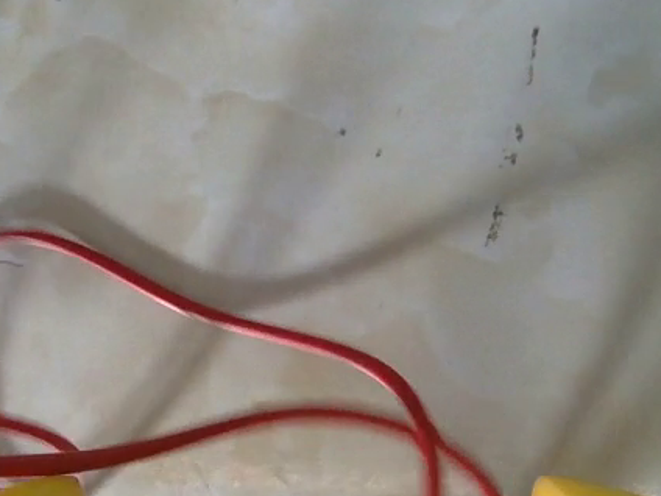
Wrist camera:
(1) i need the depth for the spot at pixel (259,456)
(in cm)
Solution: 13.0
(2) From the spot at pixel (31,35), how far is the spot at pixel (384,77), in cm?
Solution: 7.7
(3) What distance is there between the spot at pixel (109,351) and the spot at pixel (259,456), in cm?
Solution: 4.1
